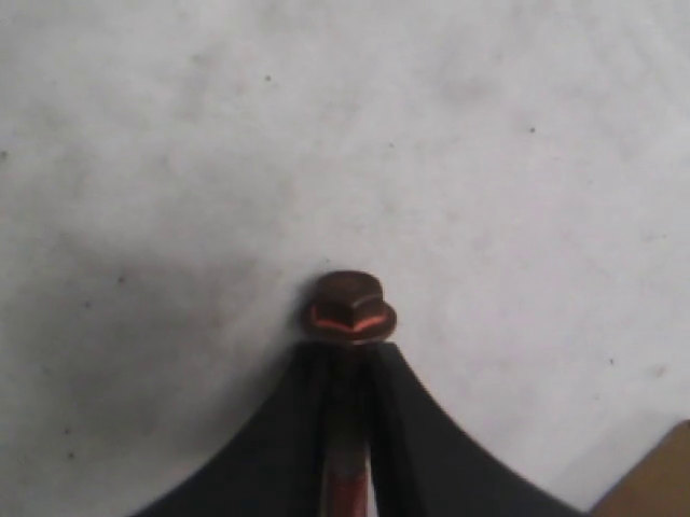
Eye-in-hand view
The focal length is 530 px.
Estimate how far from the lens pixel x=183, y=447 is. In cm, please. Tell me briefly.
Answer:
The depth is 11.7cm.
Identify the one closer to the camera: pixel x=264, y=338 or pixel x=54, y=108. Tell me briefly.
Answer:
Should be pixel x=54, y=108.
Report the depth value at the bolt at x=350, y=307. In cm, please. Tell me briefly.
Answer:
Maybe 10.8cm.
